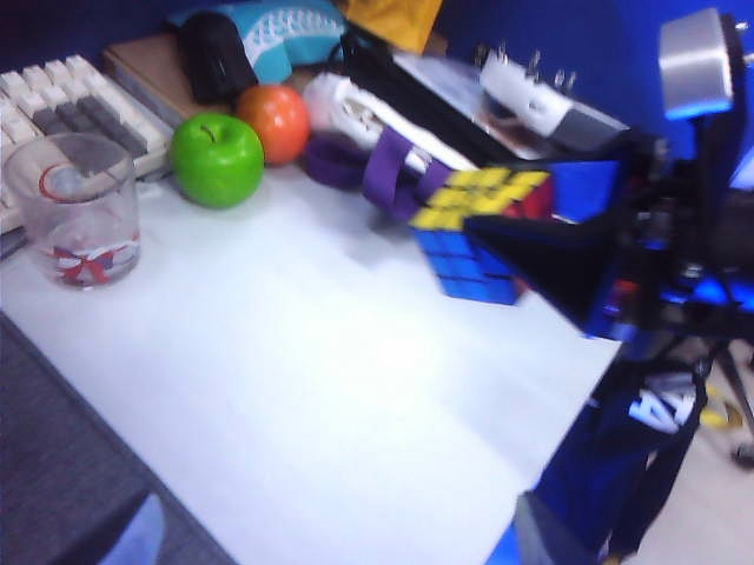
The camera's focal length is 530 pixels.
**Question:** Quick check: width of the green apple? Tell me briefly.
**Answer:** Just about 7.7 centimetres.

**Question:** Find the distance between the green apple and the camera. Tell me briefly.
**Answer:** I'd estimate 45.5 centimetres.

